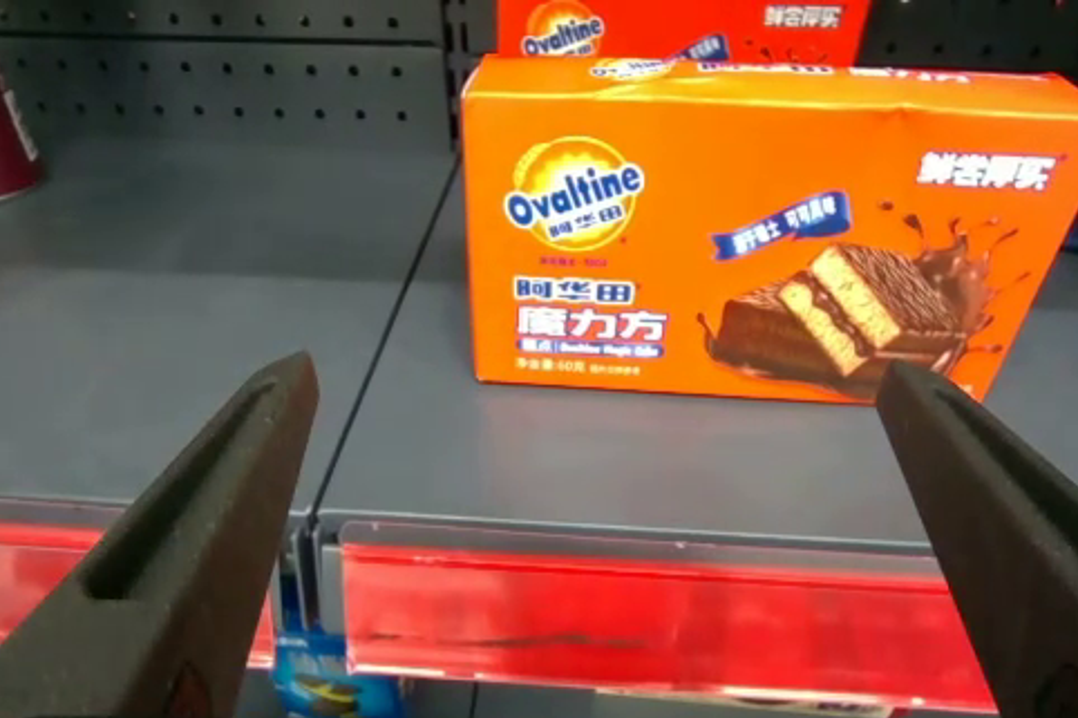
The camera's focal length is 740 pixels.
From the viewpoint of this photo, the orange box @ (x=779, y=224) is 236 millimetres away.
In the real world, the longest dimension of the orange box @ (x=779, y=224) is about 188 millimetres.
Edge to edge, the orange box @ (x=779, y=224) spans 112 millimetres.
